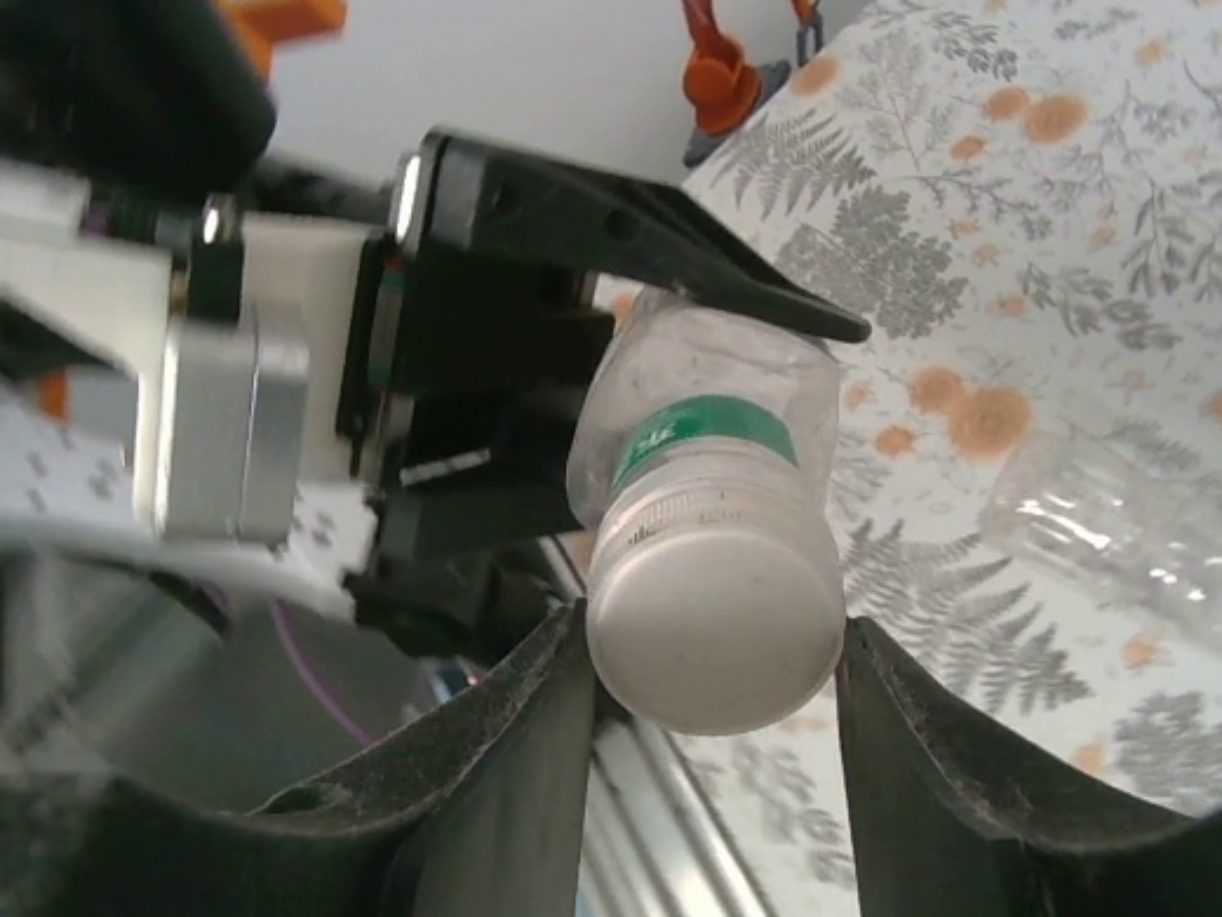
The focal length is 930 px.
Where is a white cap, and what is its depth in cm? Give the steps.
Position in the image: (717, 603)
Opposite edges: (716, 457), (716, 732)
Size in pixels = 732 − 457 = 275 px
Real size ≈ 4.3 cm
Depth = focal length × real size ÷ size in pixels = 930 × 4.3 ÷ 275 = 14.5 cm
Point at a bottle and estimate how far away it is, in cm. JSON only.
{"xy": [703, 450], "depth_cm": 15.4}
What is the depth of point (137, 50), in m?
0.206
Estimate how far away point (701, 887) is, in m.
0.487
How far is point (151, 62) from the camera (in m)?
0.209
